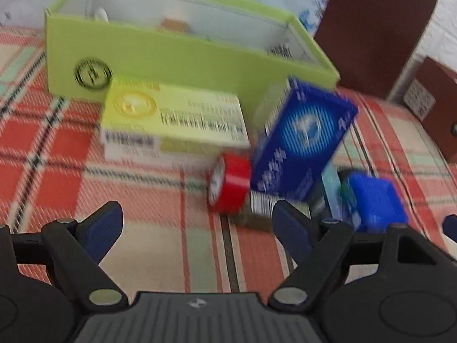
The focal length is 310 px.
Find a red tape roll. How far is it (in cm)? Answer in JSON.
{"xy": [229, 188], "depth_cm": 21.7}
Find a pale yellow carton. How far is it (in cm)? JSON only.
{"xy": [174, 120], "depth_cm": 25.0}
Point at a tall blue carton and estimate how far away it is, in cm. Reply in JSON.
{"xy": [302, 146], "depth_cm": 22.2}
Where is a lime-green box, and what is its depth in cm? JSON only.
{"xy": [159, 58], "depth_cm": 26.4}
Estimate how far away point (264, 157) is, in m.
0.23
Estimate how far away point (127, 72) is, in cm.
27.1
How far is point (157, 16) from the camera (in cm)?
39.0
